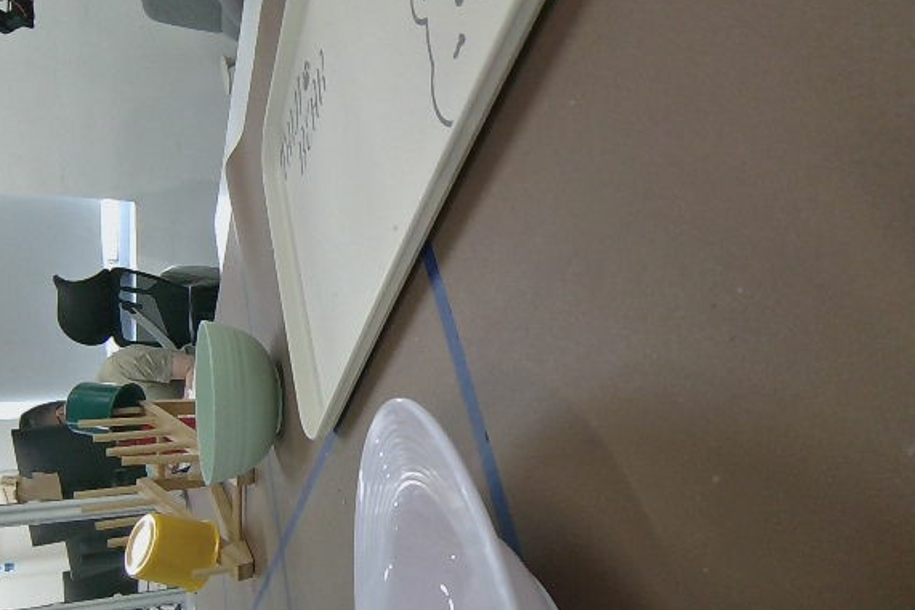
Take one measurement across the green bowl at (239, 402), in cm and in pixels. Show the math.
Actual size ≈ 11.5 cm
Opposite edges: (238, 330), (238, 474)
Size in pixels = 474 - 330 = 144 px
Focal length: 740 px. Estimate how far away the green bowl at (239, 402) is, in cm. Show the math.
Distance from the camera = focal length · actual size / size in pixels = 740 · 11.5 / 144 = 59.1 cm
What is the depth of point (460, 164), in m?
0.273
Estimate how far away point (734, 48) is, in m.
0.160
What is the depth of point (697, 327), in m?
0.173
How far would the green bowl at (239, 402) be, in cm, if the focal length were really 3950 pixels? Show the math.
Distance from the camera = focal length · actual size / size in pixels = 3950 · 11.5 / 144 = 315.5 cm
